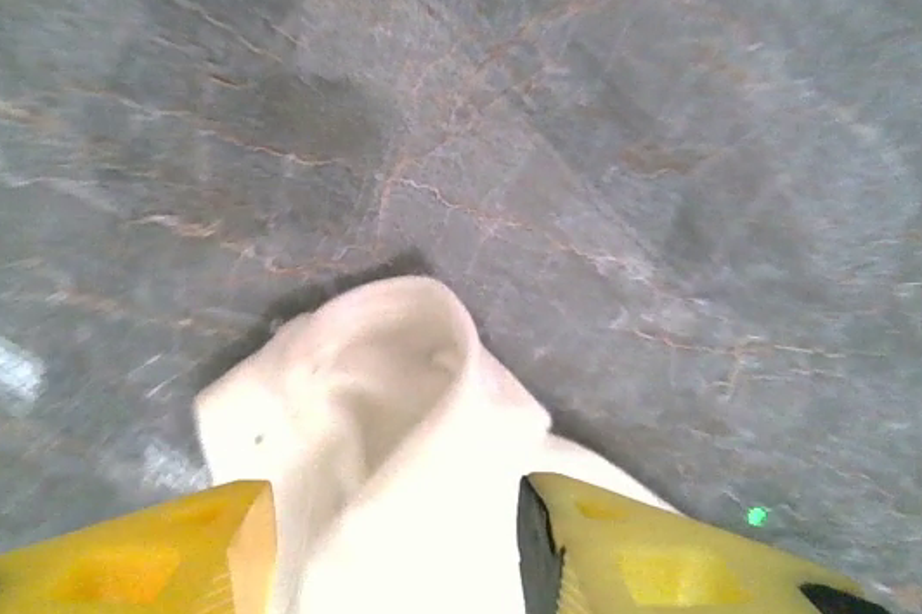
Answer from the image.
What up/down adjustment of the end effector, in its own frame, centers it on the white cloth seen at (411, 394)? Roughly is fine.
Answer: Shift 2cm down.
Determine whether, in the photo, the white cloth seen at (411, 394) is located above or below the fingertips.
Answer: The white cloth seen at (411, 394) appears above the fingertips in the photo.
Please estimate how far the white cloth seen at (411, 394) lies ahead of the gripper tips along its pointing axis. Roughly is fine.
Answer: Roughly 5cm ahead of the tips.
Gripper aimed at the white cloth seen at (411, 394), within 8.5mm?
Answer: no
